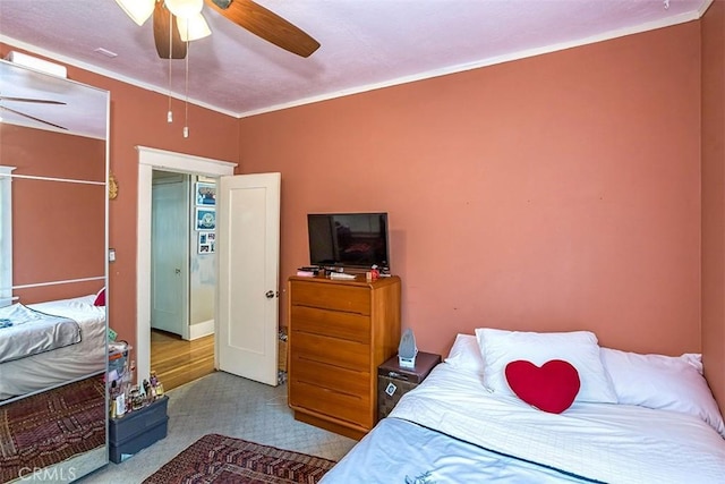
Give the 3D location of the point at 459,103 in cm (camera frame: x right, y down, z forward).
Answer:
(73, -104, 279)

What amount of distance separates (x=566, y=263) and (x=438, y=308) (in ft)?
3.12

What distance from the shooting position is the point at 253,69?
2828 millimetres

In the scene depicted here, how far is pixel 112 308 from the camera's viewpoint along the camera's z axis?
2.97m

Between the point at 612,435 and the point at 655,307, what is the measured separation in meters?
0.98

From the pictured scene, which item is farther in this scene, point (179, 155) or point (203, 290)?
point (203, 290)

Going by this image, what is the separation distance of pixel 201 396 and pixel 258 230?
5.18 feet

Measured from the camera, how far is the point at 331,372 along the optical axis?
108 inches

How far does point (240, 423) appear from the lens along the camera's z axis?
2.87 m

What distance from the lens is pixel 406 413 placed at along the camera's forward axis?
1873 mm

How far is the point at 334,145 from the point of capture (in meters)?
3.35

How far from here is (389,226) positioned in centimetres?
308

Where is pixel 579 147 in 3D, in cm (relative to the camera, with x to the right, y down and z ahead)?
(141, -61, 240)

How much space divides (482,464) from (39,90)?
3.10 meters

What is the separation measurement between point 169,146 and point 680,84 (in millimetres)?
3775

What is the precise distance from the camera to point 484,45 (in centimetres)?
246

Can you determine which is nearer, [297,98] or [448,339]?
[448,339]

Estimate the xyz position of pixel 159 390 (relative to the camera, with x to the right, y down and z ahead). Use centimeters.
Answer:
(-148, 108, 270)

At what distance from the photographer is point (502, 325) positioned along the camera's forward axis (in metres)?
2.64

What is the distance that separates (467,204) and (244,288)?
2.29m

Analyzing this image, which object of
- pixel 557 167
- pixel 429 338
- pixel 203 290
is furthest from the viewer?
pixel 203 290

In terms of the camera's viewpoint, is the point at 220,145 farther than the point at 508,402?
Yes

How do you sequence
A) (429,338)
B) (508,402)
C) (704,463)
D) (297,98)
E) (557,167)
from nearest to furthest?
(704,463) → (508,402) → (557,167) → (429,338) → (297,98)
